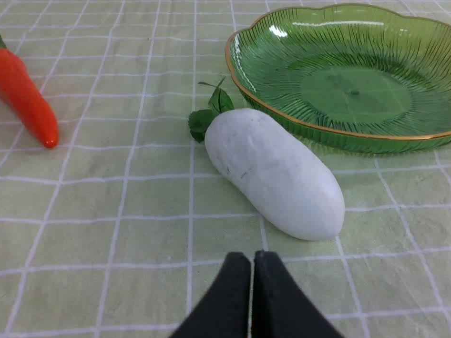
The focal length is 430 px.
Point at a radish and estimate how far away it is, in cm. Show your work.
Location: (273, 171)
Edge pixels: (243, 194), (298, 140)
Span in the image = √((298 - 243)² + (194 - 140)²) = 77 px
True span ≈ 5.0 cm
Depth = focal length × true span / span in the image = 430 × 5.0 / 77 = 27.9 cm
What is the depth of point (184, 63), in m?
0.452
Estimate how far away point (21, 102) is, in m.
0.347
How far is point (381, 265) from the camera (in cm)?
26.5
